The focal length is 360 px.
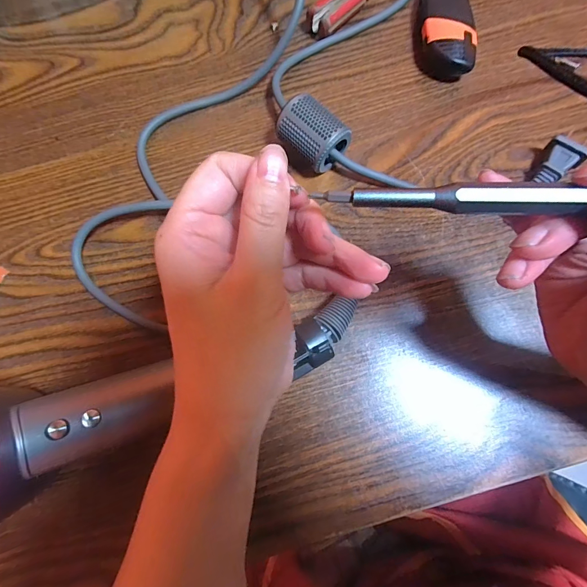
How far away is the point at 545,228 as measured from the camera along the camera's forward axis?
12.3 cm

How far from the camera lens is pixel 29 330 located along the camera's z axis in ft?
0.871

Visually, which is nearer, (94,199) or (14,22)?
(94,199)

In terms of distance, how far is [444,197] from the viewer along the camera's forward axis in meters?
0.121

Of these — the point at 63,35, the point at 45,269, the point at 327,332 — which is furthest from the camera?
the point at 63,35

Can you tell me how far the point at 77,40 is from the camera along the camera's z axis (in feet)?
1.008

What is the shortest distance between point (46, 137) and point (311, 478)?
1.096 feet

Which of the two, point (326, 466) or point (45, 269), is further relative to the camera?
point (45, 269)

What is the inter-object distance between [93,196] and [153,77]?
115 millimetres

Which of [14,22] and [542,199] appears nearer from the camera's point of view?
[542,199]

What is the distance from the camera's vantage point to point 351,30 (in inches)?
11.96

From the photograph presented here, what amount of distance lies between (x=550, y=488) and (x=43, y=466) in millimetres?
461

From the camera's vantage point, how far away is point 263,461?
0.808ft

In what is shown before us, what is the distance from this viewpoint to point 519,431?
9.67 inches

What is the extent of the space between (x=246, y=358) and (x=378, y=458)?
16.1 centimetres

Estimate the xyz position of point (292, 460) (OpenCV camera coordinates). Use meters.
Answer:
(-0.001, 0.112, 0.246)

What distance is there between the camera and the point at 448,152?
28.4 centimetres

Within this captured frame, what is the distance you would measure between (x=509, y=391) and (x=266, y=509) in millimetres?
183

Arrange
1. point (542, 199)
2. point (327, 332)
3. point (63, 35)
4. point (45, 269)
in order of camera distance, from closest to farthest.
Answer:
point (542, 199) < point (327, 332) < point (45, 269) < point (63, 35)

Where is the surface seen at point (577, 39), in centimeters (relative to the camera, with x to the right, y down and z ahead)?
(23.7, -21.2, 30.0)

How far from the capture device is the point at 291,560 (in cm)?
38.5

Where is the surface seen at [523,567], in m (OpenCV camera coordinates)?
(0.213, 0.254, 0.346)

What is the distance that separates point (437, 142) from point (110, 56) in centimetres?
28.4
